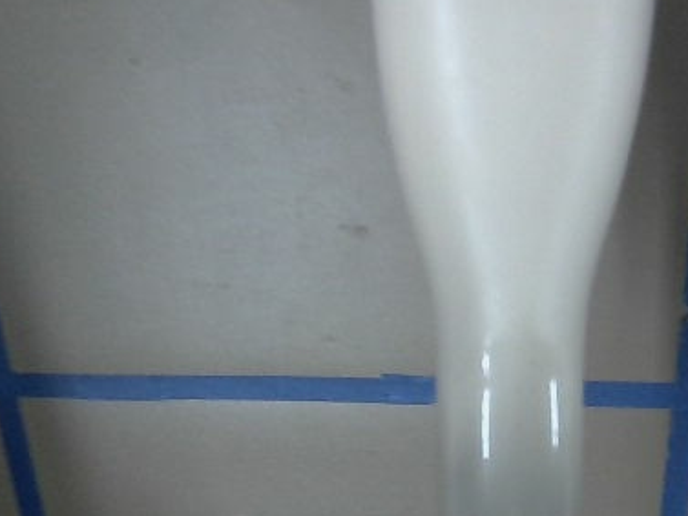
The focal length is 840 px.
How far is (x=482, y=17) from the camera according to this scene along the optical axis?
0.406ft

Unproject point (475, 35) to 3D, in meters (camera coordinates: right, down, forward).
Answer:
(0.019, -0.033, 0.125)

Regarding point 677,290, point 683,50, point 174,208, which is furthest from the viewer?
point 174,208

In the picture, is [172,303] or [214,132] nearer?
[214,132]

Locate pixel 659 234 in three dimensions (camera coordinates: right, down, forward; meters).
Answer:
(0.096, -0.007, 0.249)

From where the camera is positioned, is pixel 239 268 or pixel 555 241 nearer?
pixel 555 241

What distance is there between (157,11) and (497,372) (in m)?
0.17

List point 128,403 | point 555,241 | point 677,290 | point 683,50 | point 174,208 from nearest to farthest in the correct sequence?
point 555,241 → point 683,50 → point 677,290 → point 174,208 → point 128,403

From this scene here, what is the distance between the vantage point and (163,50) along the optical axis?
0.26 metres

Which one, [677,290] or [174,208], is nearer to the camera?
[677,290]

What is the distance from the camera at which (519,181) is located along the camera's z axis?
0.416 ft

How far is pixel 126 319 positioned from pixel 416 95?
0.626 feet

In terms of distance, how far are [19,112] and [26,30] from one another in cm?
2.6

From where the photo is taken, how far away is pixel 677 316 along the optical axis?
0.26 m

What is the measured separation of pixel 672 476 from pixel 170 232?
0.19 m

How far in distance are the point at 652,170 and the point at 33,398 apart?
227 millimetres

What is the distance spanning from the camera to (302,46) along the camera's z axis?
25.2cm

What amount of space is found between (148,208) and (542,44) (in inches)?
7.17

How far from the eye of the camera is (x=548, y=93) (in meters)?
0.12

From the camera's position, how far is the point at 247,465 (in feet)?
1.01

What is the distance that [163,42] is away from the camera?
260 mm

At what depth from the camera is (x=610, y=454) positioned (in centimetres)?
27.8

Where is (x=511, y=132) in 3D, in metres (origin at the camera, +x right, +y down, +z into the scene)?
(0.025, -0.019, 0.126)
